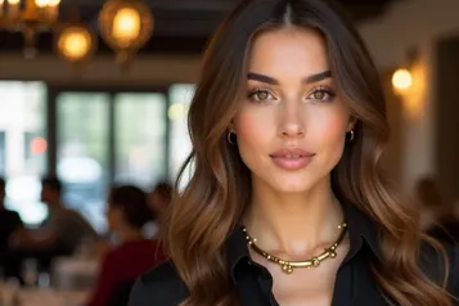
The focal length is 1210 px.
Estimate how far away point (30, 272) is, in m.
8.031
